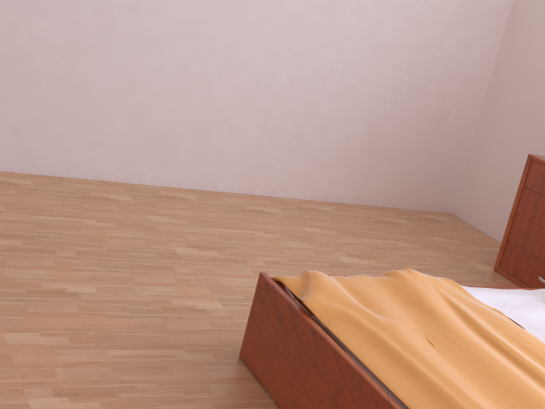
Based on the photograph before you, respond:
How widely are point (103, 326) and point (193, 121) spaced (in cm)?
178

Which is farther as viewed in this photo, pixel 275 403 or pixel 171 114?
pixel 171 114

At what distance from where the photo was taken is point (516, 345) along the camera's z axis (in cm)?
266

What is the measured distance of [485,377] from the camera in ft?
7.92

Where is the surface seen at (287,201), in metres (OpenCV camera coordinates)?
(0.08, -0.02, 4.83)

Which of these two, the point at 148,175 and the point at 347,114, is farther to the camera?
the point at 347,114

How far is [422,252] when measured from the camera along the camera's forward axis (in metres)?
4.52

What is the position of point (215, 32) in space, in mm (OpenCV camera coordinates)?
(-282, -846, 4375)

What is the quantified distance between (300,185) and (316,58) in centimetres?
71

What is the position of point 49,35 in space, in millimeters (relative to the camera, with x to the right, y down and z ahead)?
(-1008, -764, 4041)

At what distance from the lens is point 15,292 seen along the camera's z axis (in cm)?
301

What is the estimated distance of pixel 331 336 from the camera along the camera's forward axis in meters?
2.55

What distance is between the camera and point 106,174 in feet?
14.4

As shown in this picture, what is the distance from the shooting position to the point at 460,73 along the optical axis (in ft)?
16.8

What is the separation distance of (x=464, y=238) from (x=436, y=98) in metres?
0.82

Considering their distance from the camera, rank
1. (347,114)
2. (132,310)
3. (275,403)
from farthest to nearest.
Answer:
(347,114) → (132,310) → (275,403)

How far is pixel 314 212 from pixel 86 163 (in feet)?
4.00

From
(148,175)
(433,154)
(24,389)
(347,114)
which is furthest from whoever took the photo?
(433,154)

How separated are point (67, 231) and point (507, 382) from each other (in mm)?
1940

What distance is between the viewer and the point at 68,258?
3383mm

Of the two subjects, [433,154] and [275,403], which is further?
[433,154]

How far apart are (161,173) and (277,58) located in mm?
831

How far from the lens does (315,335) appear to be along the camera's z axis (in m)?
2.54
